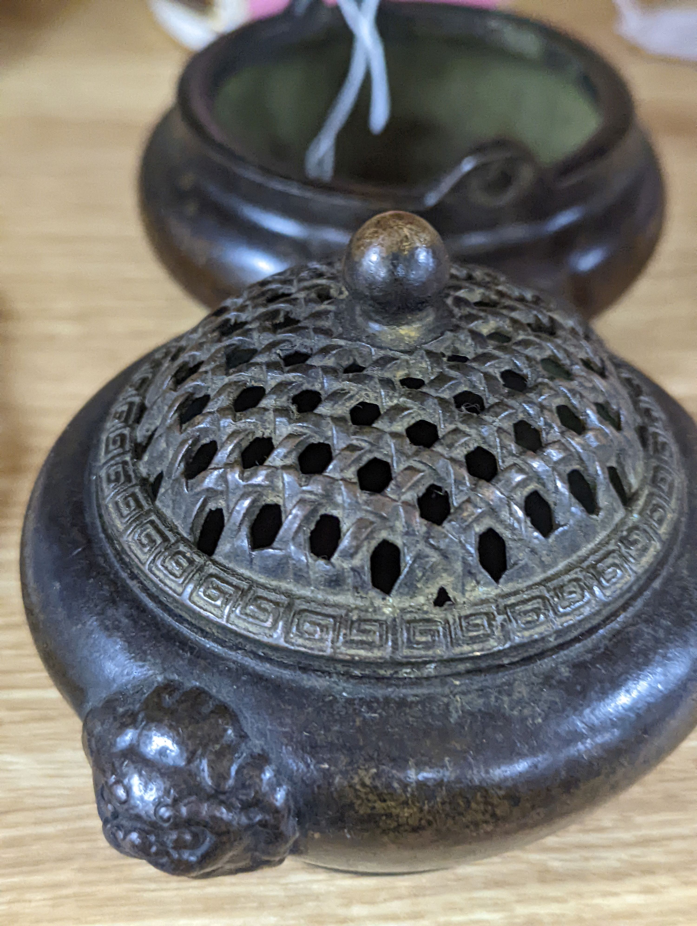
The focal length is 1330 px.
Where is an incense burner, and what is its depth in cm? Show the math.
Location: (369, 570)
Edges: (55, 681), (693, 458)
Size in the image = √((693 - 55)² + (681 - 458)²) = 676 px
True size ≈ 10.1 cm
Distance = focal length · true size / size in the image = 1330 · 10.1 / 676 = 19.9 cm
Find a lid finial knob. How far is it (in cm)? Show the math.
Location: (395, 267)
Edges: (379, 322), (409, 212)
Size in the image = √((409 - 379)² + (322 - 212)²) = 114 px
True size ≈ 1.7 cm
Distance = focal length · true size / size in the image = 1330 · 1.7 / 114 = 19.8 cm
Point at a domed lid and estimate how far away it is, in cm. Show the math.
Location: (390, 463)
Edges: (103, 454), (677, 472)
Size in the image = √((677 - 103)² + (472 - 454)²) = 574 px
True size ≈ 8.8 cm
Distance = focal length · true size / size in the image = 1330 · 8.8 / 574 = 20.4 cm
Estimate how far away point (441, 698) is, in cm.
19.2
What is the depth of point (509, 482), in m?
0.199
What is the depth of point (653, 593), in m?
0.205
